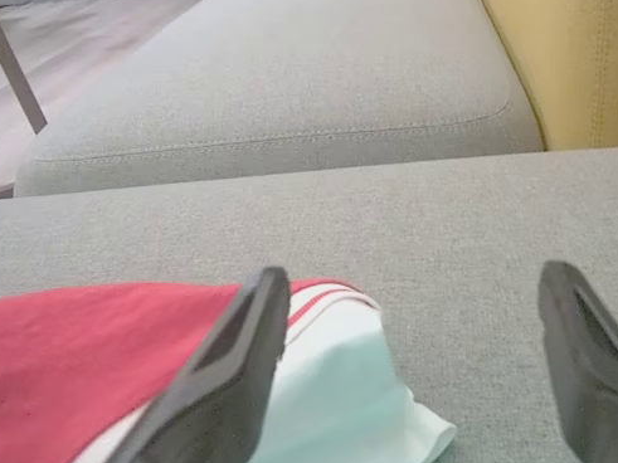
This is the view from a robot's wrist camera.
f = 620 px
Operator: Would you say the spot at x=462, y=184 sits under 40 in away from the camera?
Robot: Yes.
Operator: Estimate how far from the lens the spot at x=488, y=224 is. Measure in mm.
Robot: 327 mm.
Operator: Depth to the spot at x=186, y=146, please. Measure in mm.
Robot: 640 mm.
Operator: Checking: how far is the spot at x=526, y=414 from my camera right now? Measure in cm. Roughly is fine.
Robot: 21 cm.
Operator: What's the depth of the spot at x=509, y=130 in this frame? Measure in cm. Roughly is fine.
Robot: 60 cm.
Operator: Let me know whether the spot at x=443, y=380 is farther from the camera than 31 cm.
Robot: No.
